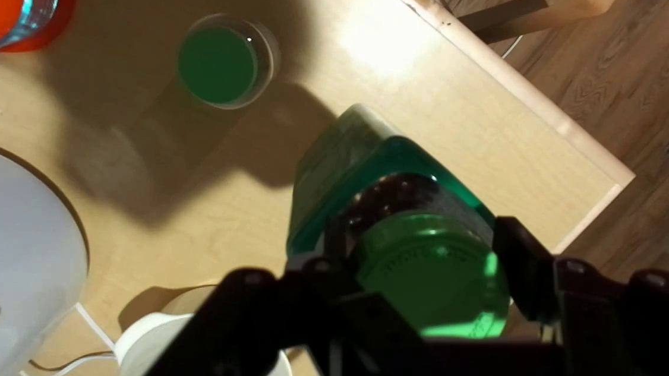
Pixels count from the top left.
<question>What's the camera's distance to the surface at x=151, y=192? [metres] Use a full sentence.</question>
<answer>The camera is separated from the surface at x=151, y=192 by 0.535 m.</answer>
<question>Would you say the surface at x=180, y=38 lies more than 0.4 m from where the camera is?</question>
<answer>yep</answer>
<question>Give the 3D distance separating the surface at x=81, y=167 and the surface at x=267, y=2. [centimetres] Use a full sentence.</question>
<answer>distance from the surface at x=81, y=167 to the surface at x=267, y=2 is roughly 29.0 cm</answer>
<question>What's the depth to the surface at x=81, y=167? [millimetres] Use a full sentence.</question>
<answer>The z-distance from the camera to the surface at x=81, y=167 is 520 mm.</answer>
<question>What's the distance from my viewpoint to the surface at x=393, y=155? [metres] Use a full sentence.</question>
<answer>Seen from the camera, the surface at x=393, y=155 lies at a depth of 0.175 m.</answer>
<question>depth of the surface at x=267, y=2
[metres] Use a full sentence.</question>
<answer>The z-distance from the camera to the surface at x=267, y=2 is 0.474 m.</answer>
